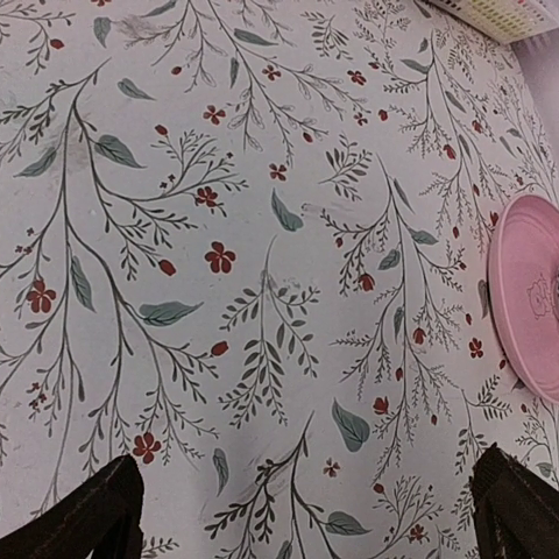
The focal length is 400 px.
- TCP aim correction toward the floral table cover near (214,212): 5 cm left; 3 cm up.
